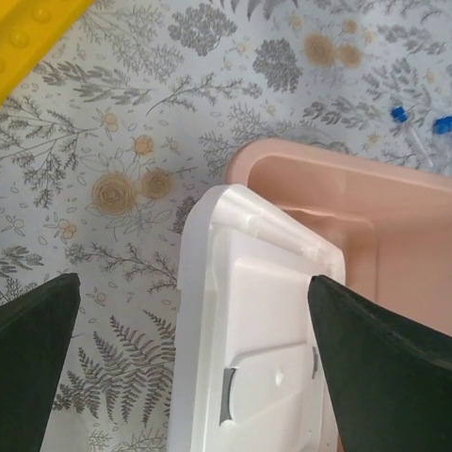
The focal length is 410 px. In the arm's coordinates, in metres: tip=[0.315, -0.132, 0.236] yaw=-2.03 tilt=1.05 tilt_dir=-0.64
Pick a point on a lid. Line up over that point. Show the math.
Lid: pixel (250, 397)
Spot straight below the gripper: (120, 288)
Gap right in the image ≈ 0.062 m
Gap up in the image ≈ -0.067 m
Image right, in the arm's axes = (cos(yaw), sin(yaw)) = (cos(-2.03), sin(-2.03)) = (-0.443, -0.896)
Image up, in the arm's axes = (-sin(yaw), cos(yaw)) = (0.896, -0.443)
Move = gap right × image right + gap up × image up = 0.062 × (-0.443, -0.896) + (-0.067) × (0.896, -0.443) = (-0.087, -0.026) m
Target = tip + move = (0.315, -0.132) + (-0.087, -0.026) = (0.228, -0.158) m
Length of the move = √((-0.087)² + (-0.026)²) = 0.091 m
Lined up to begin with (within 0.02 m)? 0.091 ≥ 0.02, so no
